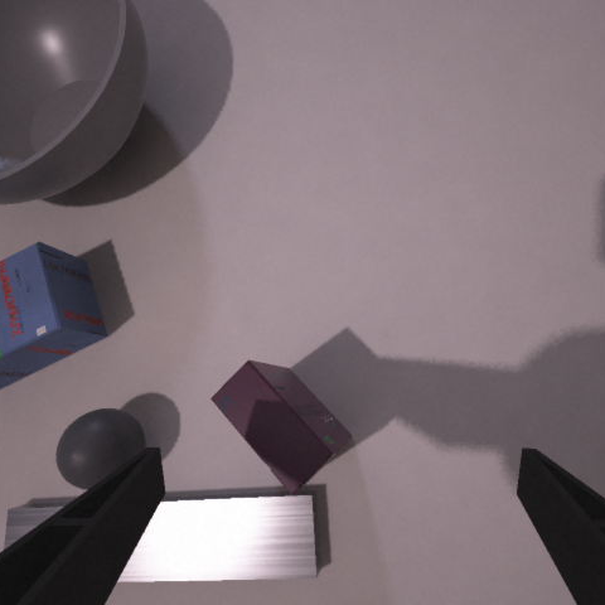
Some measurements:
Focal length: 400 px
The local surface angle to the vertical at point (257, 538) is 90 degrees.
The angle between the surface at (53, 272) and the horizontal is 89 degrees.
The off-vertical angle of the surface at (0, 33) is 39 degrees.
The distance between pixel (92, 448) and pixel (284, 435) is 8.4 centimetres.
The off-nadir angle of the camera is 19 degrees.
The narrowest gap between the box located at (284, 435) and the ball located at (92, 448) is 5.0 centimetres.
